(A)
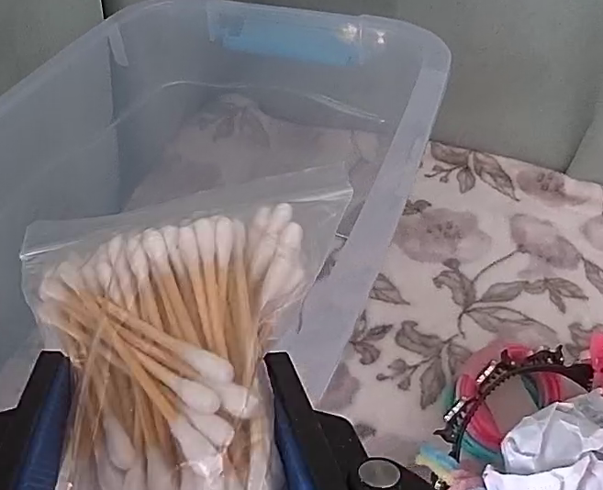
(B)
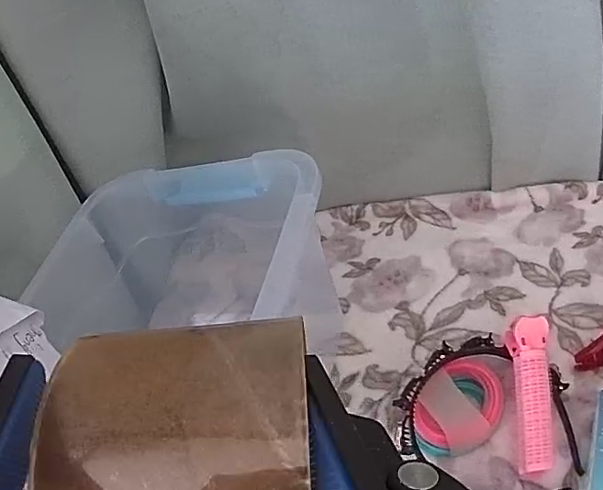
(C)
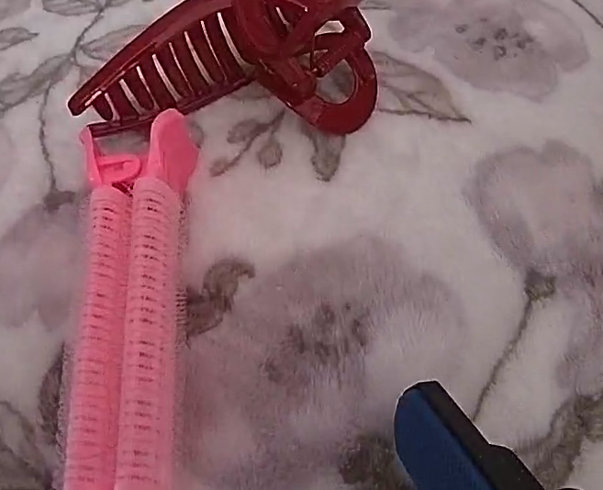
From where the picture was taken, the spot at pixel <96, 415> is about 4.4 inches away.
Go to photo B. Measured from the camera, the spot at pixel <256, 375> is 4.0 inches away.
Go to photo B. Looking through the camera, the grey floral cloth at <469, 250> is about 19.3 inches away.
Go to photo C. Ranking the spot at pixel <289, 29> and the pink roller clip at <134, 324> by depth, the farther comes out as the spot at pixel <289, 29>.
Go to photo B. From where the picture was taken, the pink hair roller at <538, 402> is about 13.4 inches away.
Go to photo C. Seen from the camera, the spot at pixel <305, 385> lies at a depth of 5.2 inches.
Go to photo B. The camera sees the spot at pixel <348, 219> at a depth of 22.4 inches.
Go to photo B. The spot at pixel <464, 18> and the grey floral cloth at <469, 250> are 7.8 inches apart.
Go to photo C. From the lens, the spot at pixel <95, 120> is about 7.2 inches away.
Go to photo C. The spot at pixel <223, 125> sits 6.9 inches from the camera.
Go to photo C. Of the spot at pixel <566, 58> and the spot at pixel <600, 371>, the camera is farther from the spot at pixel <566, 58>.
